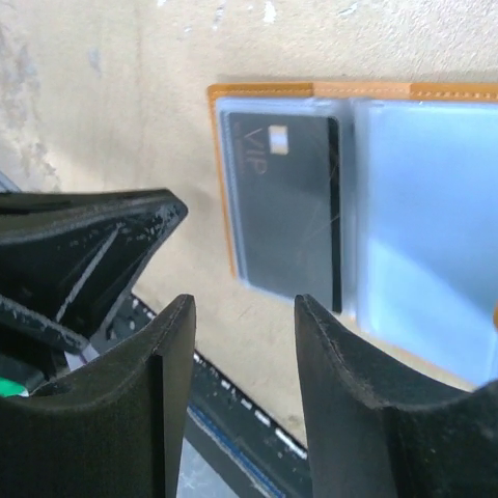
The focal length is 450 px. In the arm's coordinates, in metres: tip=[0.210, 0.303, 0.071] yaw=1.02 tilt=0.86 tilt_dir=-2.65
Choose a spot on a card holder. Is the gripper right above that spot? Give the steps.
Card holder: at (471, 241)
Where the gripper would land: (337, 250)
Offset right in the image ≈ 0.049 m
Offset up in the image ≈ 0.022 m
Image right, in the arm's axes = (cos(yaw), sin(yaw)) = (cos(1.02), sin(1.02)) = (0.523, 0.852)
Image up, in the arm's axes = (-sin(yaw), cos(yaw)) = (-0.852, 0.523)
Move = offset right × image right + offset up × image up = 0.049 × (0.523, 0.852) + 0.022 × (-0.852, 0.523) = (0.007, 0.053) m
Target = tip + move = (0.210, 0.303) + (0.007, 0.053) = (0.217, 0.356) m
Distance to move = √(0.007² + 0.053²) = 0.053 m
Lined up (within 0.02 m)? 0.053 ≥ 0.02, so no
